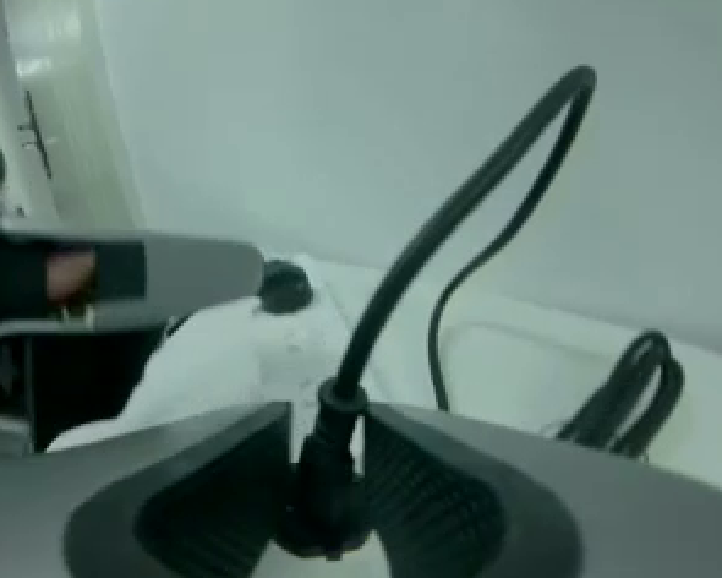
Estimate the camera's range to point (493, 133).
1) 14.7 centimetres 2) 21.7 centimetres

2) 21.7 centimetres

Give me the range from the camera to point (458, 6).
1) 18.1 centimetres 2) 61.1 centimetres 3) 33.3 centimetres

1) 18.1 centimetres

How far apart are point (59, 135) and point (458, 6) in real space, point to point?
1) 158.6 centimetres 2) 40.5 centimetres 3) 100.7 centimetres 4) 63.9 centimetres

3) 100.7 centimetres

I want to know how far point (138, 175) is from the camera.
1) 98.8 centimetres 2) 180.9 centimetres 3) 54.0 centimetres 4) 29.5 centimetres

3) 54.0 centimetres

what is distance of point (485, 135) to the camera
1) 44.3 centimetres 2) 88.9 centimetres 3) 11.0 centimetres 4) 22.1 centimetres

4) 22.1 centimetres

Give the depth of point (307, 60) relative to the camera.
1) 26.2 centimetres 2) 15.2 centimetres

1) 26.2 centimetres

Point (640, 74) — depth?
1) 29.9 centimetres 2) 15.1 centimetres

2) 15.1 centimetres

